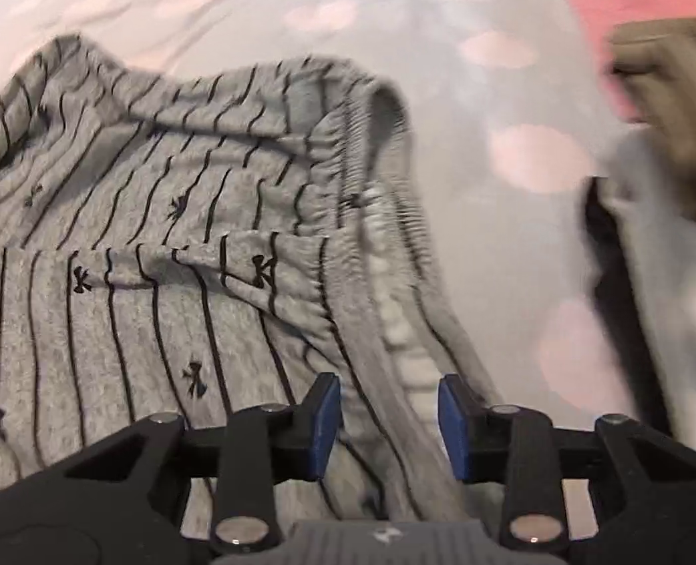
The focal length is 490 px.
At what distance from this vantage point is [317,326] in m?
0.213

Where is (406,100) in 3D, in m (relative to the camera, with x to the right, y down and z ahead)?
(0.042, -0.136, 0.356)

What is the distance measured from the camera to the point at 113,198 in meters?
0.286

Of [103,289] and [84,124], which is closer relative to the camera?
[103,289]

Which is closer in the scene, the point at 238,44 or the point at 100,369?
the point at 100,369

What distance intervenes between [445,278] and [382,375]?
0.088 m

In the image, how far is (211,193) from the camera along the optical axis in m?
0.279

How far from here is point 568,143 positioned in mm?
328

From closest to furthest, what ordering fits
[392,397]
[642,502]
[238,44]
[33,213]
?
[642,502]
[392,397]
[33,213]
[238,44]

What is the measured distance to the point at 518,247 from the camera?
0.907ft

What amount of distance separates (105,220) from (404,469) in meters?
0.219

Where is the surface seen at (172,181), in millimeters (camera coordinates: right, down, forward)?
(-107, -60, 288)

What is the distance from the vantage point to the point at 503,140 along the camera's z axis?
0.329 metres

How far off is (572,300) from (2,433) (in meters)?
0.297

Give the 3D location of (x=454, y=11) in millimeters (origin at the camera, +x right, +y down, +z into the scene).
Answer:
(103, -273, 445)

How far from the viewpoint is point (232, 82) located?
32.7 cm

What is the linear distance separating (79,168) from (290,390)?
21.6 cm

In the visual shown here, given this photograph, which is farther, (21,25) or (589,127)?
(21,25)

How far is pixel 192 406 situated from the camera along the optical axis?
0.197m

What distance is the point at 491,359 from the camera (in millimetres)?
239

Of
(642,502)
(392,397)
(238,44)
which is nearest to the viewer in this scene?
(642,502)

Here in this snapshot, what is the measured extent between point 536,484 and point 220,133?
29.2 cm

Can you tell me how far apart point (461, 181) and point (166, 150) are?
0.192m
